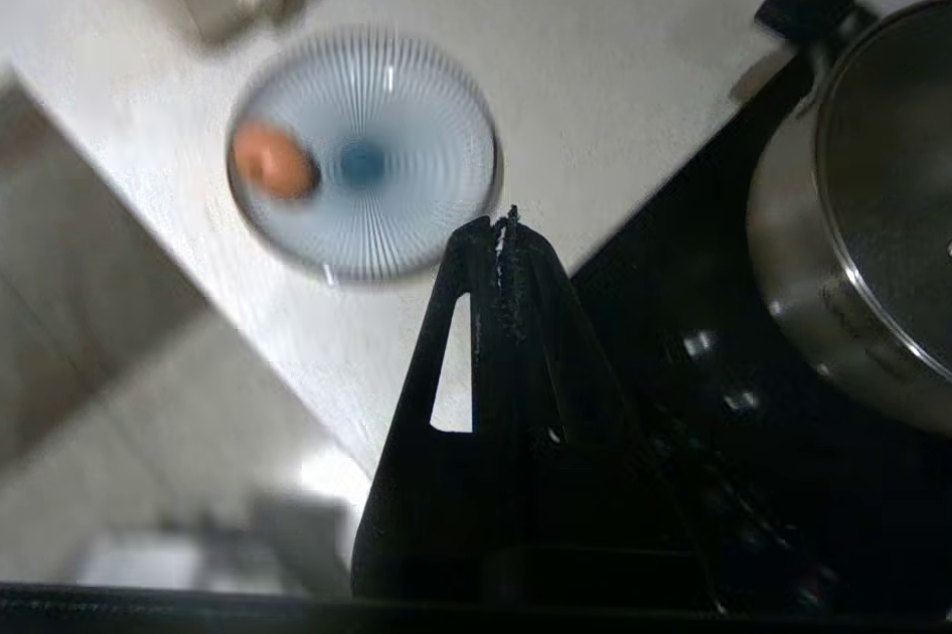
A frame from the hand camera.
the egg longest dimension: 0.060 meters.
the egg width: 0.040 meters.
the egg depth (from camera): 0.409 meters.
